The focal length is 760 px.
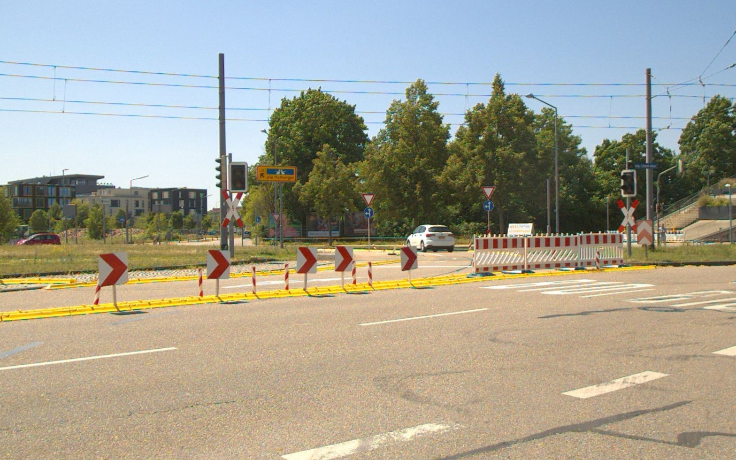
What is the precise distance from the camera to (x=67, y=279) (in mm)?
16802

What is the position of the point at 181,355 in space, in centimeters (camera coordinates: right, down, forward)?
(-205, 132, 841)

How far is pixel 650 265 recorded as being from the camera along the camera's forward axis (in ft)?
76.5

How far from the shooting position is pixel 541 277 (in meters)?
19.4

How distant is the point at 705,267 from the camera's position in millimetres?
23135

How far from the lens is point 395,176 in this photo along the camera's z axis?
60963 mm

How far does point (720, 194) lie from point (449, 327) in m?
73.8

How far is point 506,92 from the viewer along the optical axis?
58.6 meters

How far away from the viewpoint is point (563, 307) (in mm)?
13016

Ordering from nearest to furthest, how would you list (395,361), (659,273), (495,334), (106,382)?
(106,382), (395,361), (495,334), (659,273)

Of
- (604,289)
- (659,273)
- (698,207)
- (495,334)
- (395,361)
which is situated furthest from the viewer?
(698,207)

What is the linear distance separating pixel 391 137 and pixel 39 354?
2153 inches

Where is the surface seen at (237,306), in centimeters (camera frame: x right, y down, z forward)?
(-226, 126, 1319)

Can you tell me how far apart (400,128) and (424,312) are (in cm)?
5323

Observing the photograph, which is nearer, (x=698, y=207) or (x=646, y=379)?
(x=646, y=379)

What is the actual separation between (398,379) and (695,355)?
11.6 ft

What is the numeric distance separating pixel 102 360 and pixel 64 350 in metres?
0.83

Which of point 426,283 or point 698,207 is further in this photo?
point 698,207

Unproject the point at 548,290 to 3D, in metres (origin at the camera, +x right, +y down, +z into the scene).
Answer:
(3.84, 1.23, 16.09)

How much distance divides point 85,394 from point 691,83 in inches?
1203

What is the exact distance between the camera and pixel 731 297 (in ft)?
48.3

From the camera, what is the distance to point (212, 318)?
451 inches

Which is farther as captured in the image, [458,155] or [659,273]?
[458,155]
